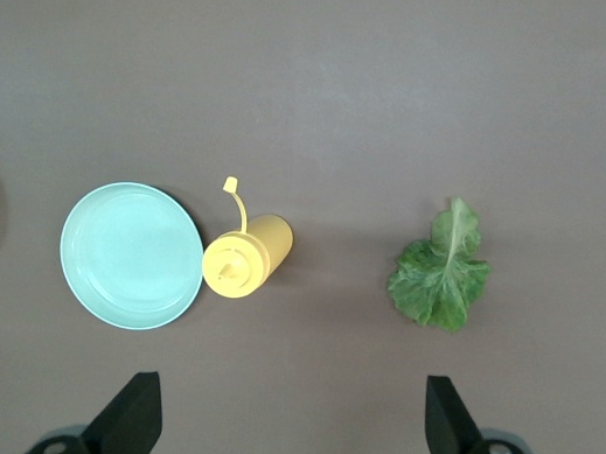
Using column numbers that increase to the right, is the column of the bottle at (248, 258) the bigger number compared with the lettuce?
no
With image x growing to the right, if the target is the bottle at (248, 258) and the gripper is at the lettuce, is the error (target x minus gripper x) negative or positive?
negative
